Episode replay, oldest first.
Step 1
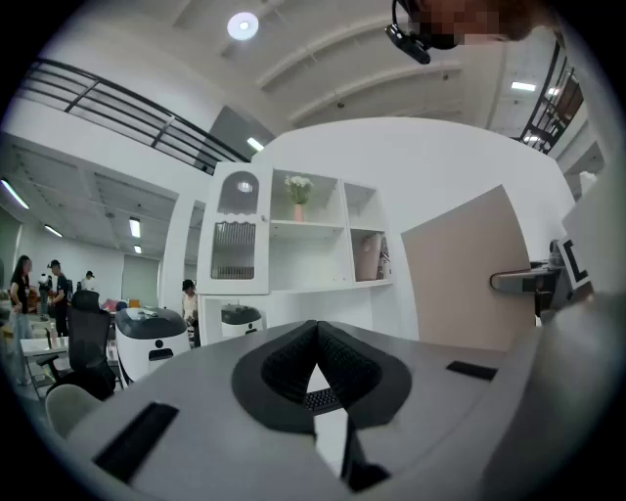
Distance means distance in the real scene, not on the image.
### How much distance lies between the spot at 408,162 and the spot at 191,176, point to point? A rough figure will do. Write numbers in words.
two hundred forty-four centimetres

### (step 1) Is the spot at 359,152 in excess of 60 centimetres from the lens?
yes

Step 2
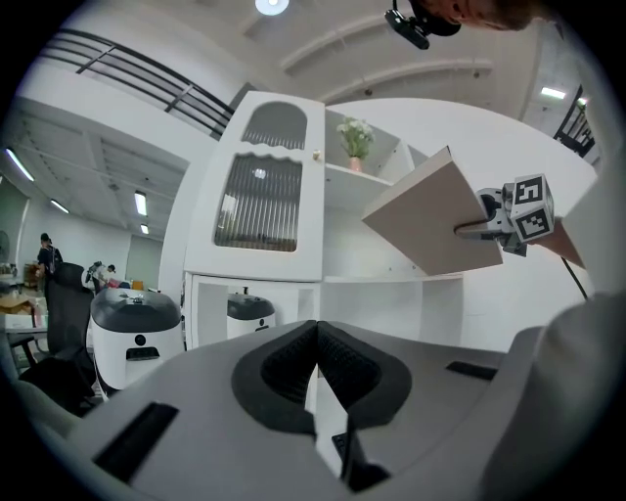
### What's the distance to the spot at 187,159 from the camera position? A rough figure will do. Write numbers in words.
one hundred thirteen centimetres

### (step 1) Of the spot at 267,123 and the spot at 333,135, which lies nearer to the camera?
the spot at 333,135

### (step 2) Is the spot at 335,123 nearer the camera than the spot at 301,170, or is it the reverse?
the spot at 301,170

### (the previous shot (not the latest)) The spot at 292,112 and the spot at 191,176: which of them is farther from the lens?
the spot at 292,112

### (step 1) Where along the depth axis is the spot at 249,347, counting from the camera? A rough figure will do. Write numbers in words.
seven centimetres

